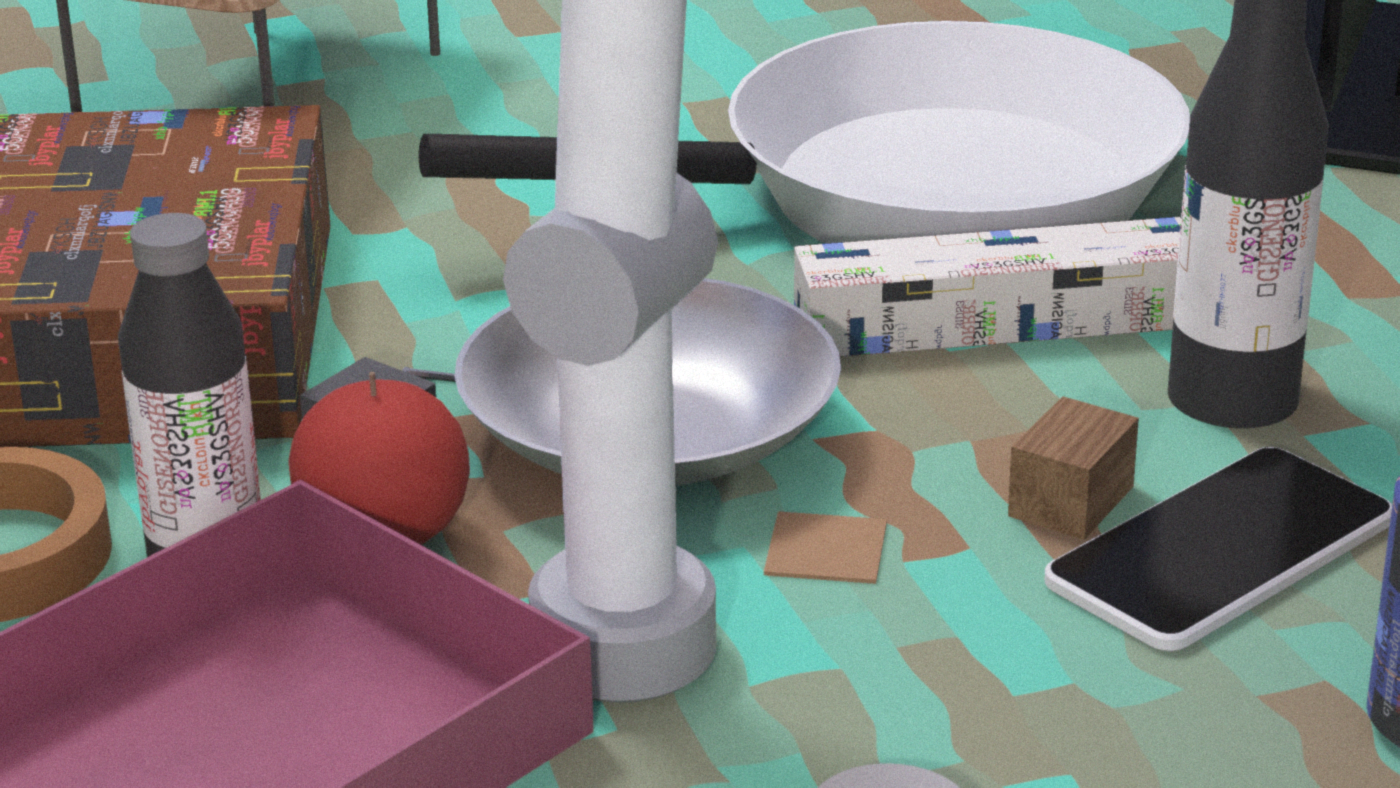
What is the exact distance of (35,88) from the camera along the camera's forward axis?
162.3cm

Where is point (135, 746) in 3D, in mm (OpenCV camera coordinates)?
(-215, 134, 1076)

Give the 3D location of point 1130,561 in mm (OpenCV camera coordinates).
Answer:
(178, 69, 1169)

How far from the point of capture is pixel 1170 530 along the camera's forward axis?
1.19m

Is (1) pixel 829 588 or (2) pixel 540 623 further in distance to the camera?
(1) pixel 829 588

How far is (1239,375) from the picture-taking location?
126.3 cm

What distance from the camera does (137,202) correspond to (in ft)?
4.38

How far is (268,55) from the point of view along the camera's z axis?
144.1cm

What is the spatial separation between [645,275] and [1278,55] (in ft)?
1.12

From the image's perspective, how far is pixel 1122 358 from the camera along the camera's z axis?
1334mm

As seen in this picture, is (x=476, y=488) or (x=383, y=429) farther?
(x=476, y=488)

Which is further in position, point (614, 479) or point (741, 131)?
point (741, 131)

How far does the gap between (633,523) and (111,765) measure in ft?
0.71

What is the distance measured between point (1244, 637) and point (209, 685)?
1.355ft

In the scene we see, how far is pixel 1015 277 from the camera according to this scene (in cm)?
133.0

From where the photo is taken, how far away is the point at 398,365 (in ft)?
4.38

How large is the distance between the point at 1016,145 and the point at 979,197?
0.225 feet
